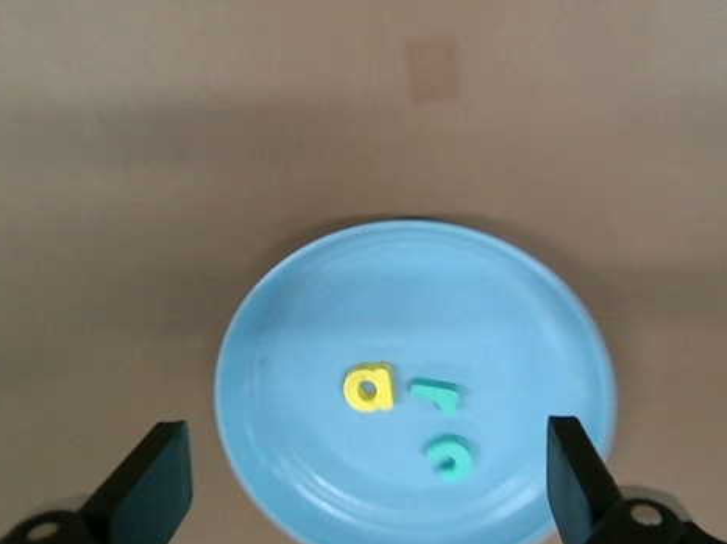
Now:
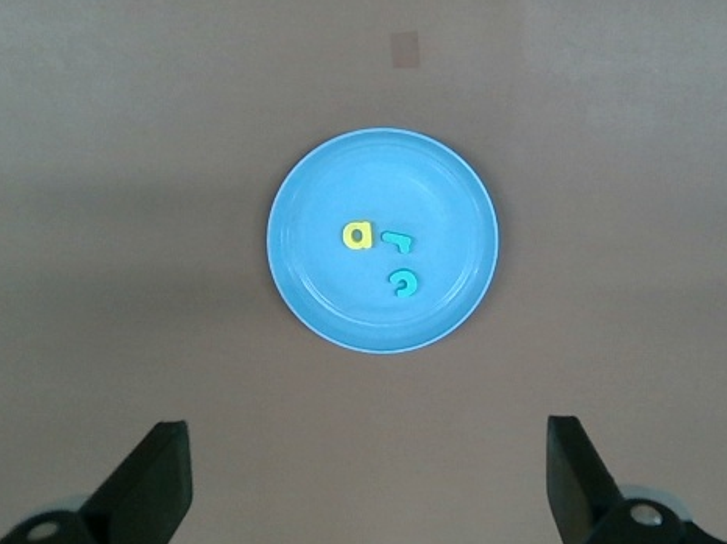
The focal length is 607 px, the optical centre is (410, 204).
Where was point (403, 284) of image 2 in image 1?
[447, 460]
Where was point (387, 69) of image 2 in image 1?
[403, 107]
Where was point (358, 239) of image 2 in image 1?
[369, 395]
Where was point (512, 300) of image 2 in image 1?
[630, 475]
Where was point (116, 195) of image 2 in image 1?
out of view
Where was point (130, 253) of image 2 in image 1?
[16, 415]
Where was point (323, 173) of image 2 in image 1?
[303, 292]
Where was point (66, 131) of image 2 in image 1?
out of view
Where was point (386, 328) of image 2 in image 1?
[422, 527]
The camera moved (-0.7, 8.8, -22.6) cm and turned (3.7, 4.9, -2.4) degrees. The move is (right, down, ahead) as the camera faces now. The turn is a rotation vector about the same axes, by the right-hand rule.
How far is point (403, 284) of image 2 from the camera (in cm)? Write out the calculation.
In image 1: (447, 460)
Lens distortion: small
With the camera's turn undone = (447, 460) rotated by (-3.7, -4.9, 2.4) degrees = (383, 508)
Parallax in y = 508 - 284 = 224 px
Pixels from centre = 508 - 204 = 304 px
Depth = (focal length · move down - pixels from centre · move ahead) / parallax = (607 · 8.8 - 304 · (-22.6)) / 224 = (5341.6 - (-6870.4)) / 224 = 12212 / 224 = 54.5 cm
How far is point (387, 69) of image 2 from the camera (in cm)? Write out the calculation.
In image 1: (403, 107)
Lens distortion: small
With the camera's turn undone = (403, 107) rotated by (-3.7, -4.9, 2.4) degrees = (354, 145)
Parallax in y = 145 - 69 = 76 px
Pixels from centre = 145 - 204 = -59 px
Depth = (focal length · move down - pixels from centre · move ahead) / parallax = (607 · 8.8 - (-59) · (-22.6)) / 76 = (5341.6 - 1333.4) / 76 = 4008.2 / 76 = 52.7 cm
